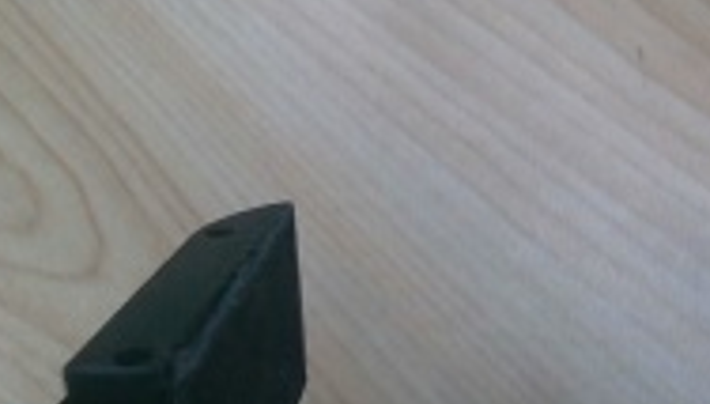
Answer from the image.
Point (224, 28) appears at a camera distance of 0.165 m.
Seen from the camera, point (88, 266) lies at a depth of 0.145 m.
The distance separating point (179, 319) and point (409, 387) is roughly 0.068 m.
Comparing how far point (62, 326) and point (54, 16) are from the camera, the nearer is point (62, 326).
Point (409, 387) is at a depth of 0.135 m.
Point (224, 28) lies at a distance from point (62, 326) of about 0.063 m.
